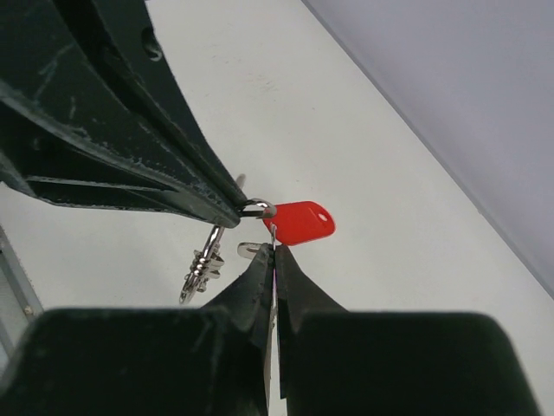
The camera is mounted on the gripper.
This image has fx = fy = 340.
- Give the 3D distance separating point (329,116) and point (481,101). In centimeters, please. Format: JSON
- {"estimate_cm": 27.1}
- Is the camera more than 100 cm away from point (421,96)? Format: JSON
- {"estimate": false}
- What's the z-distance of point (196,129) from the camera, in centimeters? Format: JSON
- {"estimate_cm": 12.1}
